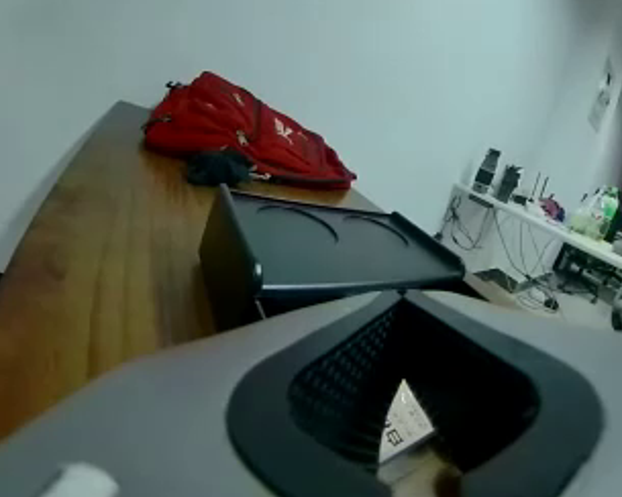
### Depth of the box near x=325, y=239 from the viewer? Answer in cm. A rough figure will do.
around 30 cm

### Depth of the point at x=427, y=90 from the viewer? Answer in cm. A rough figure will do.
around 111 cm

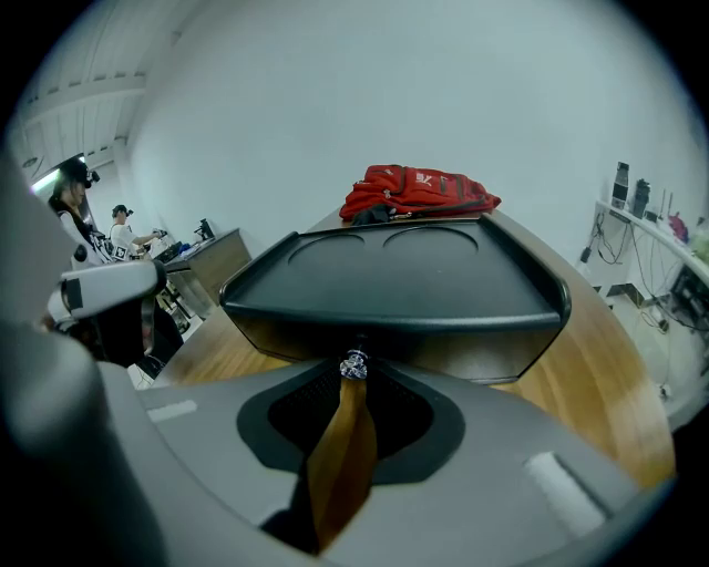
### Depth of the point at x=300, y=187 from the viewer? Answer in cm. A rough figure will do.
around 85 cm

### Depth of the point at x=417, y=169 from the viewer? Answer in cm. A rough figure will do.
around 50 cm

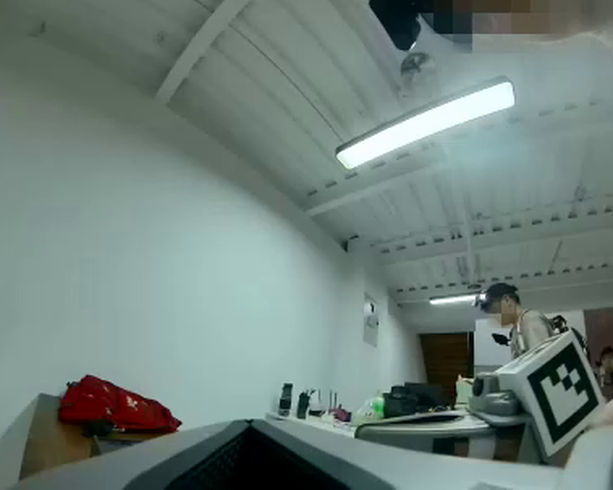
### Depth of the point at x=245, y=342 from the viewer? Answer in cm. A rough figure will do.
around 159 cm

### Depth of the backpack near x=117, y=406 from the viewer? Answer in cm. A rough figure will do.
around 60 cm

